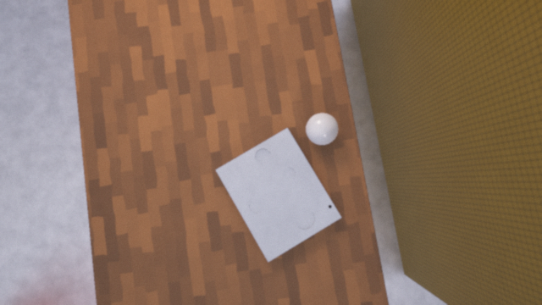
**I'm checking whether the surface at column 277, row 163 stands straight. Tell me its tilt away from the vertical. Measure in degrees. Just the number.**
90

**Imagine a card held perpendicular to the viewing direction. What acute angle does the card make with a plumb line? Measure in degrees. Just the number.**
84

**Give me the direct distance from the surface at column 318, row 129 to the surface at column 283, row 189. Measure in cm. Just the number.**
14.4

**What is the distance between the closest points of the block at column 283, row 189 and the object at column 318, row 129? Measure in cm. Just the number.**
2.7

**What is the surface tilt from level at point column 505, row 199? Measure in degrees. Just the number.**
90

